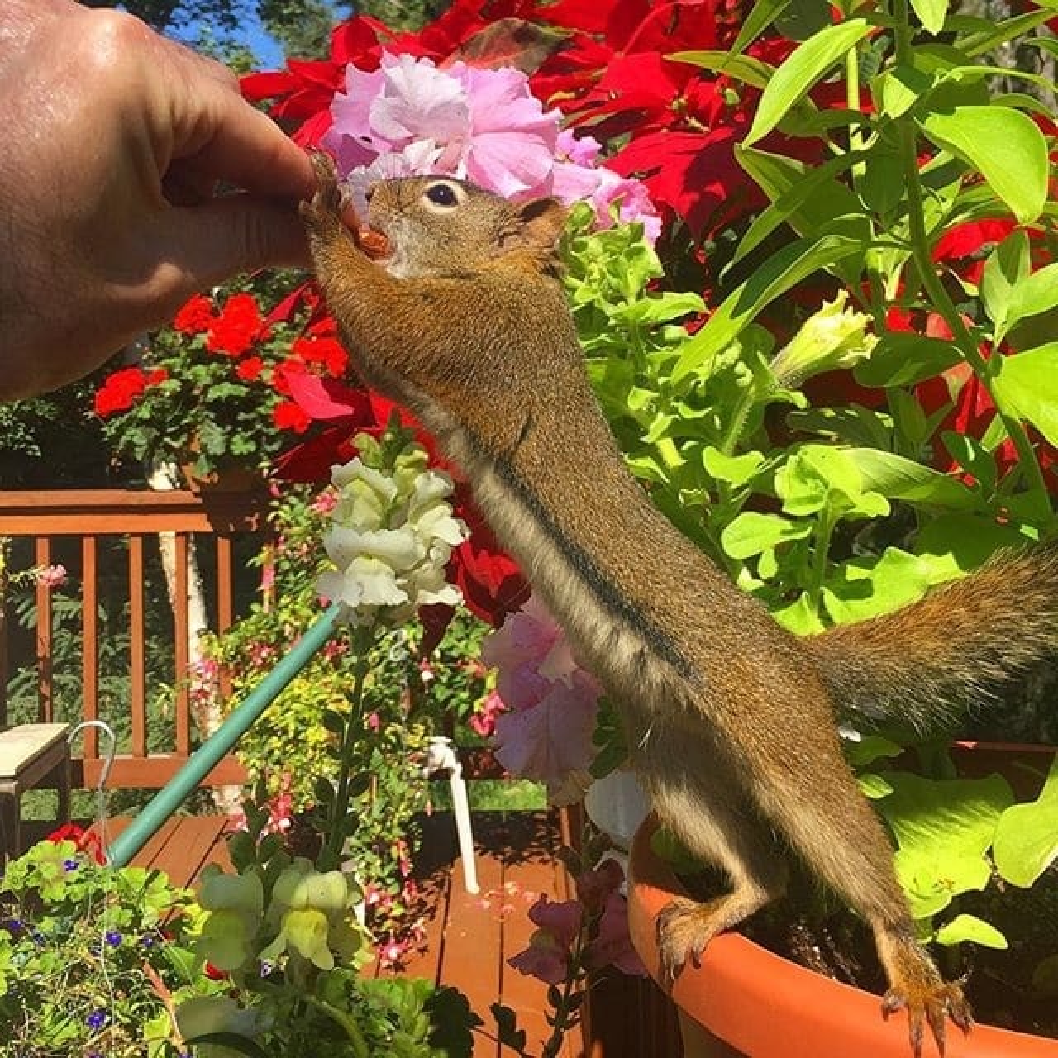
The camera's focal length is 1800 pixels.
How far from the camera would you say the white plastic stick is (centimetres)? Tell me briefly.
Close to 334.4 centimeters.
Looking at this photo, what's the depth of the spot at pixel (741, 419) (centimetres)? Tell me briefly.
The depth is 112.3 centimeters.
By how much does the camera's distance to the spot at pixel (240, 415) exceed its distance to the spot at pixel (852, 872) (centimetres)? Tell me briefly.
Roughly 272.9 centimeters farther from the camera.
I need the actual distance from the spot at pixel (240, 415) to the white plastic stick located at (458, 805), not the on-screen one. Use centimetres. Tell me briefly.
Somewhere around 98.1 centimeters.
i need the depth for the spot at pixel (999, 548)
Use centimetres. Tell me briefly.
Its depth is about 111.1 centimeters.
